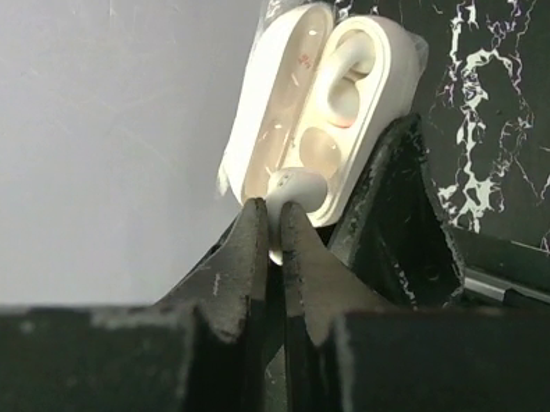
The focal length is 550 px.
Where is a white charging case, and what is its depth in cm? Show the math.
Location: (325, 82)
Edges: (243, 88), (382, 132)
Size in pixels = √((382 − 243)² + (132 − 88)²) = 146 px
True size ≈ 4.1 cm
Depth = focal length × true size / size in pixels = 550 × 4.1 / 146 = 15.4 cm
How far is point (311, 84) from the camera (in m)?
0.159
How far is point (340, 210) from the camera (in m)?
0.165
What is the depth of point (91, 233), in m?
0.583
